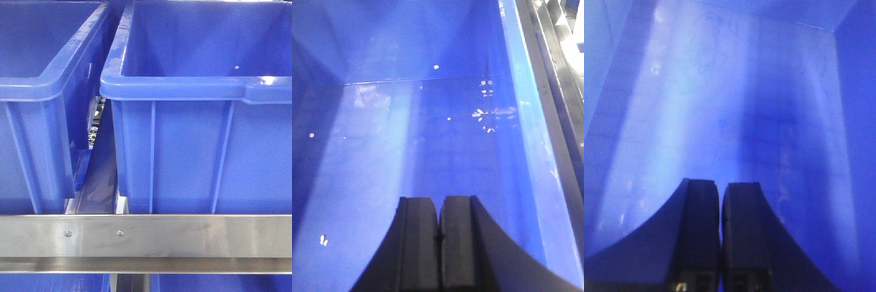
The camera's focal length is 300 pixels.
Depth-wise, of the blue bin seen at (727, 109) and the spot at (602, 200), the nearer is the spot at (602, 200).
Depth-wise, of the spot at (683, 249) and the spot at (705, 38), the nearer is the spot at (683, 249).
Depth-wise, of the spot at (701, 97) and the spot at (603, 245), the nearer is the spot at (603, 245).
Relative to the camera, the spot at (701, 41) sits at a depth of 41.2 cm.
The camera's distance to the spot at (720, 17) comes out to 43.9 cm.
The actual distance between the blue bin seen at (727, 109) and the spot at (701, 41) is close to 11.2 cm.
